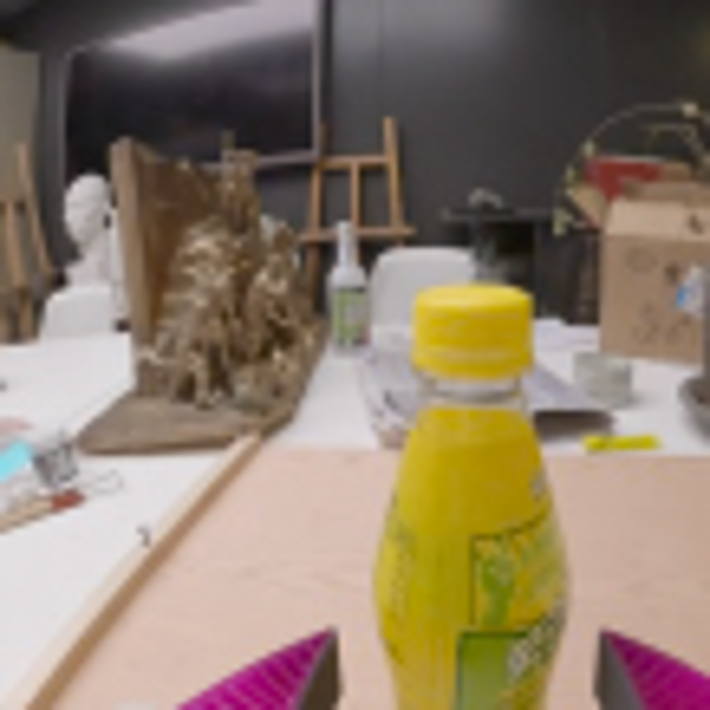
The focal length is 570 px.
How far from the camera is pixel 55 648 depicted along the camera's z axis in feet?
1.023

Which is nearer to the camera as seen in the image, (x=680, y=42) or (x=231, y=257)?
(x=231, y=257)

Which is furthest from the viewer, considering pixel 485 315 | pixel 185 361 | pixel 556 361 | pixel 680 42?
pixel 680 42

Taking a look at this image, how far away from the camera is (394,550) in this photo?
154 mm

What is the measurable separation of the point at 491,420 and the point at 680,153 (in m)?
2.852

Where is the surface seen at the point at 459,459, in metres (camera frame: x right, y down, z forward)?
(0.026, 0.026, 0.141)

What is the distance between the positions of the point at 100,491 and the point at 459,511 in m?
0.549

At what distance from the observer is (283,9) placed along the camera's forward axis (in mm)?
2357

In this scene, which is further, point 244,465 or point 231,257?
point 231,257

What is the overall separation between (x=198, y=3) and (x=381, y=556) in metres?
3.145

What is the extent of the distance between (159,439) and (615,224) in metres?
0.775

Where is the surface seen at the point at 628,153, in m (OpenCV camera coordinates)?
(1.221, -0.991, 2.336)

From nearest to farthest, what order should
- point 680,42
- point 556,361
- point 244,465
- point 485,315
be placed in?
point 485,315 < point 244,465 < point 556,361 < point 680,42

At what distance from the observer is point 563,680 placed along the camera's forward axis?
0.912 ft

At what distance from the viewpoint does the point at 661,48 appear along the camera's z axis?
2.180 metres

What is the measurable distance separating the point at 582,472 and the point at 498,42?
2434 mm

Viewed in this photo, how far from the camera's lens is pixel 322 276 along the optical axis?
272.2 cm

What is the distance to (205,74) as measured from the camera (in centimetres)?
250.5

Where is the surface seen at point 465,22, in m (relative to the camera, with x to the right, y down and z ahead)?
(0.429, -1.584, 2.320)

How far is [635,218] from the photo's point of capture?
0.879 m

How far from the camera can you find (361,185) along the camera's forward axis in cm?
260.6

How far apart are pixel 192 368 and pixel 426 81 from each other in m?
2.212

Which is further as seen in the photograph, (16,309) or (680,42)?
(16,309)
